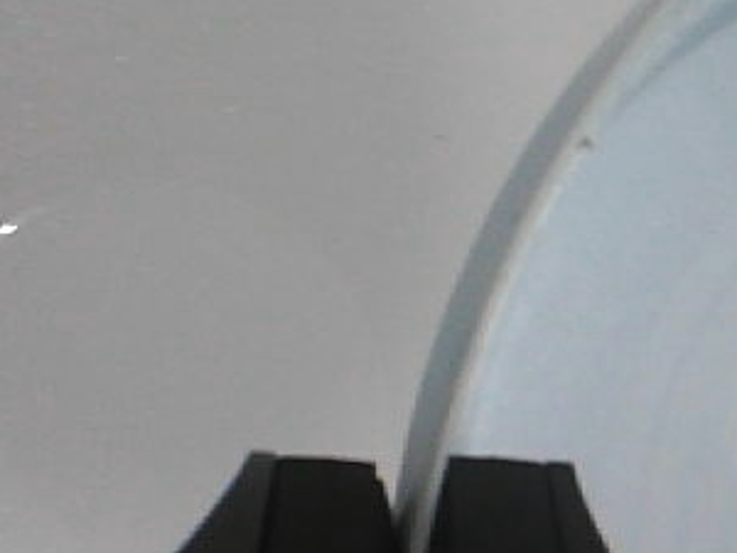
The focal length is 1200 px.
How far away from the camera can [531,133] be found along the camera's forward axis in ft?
1.09

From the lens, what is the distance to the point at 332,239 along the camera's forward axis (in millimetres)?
301

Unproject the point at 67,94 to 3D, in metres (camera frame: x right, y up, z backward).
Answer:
(-0.067, 0.040, -0.272)

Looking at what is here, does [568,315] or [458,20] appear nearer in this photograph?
[568,315]

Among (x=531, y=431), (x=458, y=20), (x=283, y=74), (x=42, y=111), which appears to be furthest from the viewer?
(x=458, y=20)

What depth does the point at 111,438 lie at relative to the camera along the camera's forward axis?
0.27 meters

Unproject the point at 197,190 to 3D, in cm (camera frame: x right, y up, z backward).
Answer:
(-4.0, 2.0, -28.5)

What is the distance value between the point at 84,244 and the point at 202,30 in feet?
0.19

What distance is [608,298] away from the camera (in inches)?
5.69

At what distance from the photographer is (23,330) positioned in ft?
0.86

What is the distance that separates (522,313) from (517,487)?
3.3 cm

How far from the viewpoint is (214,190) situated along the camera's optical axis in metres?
0.29

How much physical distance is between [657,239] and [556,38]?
203 mm

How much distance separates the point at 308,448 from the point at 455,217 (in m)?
0.07

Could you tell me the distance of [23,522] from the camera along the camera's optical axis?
0.26 meters

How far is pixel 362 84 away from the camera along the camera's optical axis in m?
0.31

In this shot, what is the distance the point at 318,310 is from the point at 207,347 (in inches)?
1.19

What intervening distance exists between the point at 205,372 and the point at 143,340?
17 millimetres

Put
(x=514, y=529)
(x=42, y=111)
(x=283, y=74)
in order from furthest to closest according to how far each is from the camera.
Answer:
(x=283, y=74) > (x=42, y=111) > (x=514, y=529)

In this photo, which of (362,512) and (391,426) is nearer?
(362,512)

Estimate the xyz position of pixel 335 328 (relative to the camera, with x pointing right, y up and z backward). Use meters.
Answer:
(-0.008, -0.013, -0.300)

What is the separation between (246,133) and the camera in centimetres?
29.2

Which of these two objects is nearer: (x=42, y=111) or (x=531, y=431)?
(x=531, y=431)
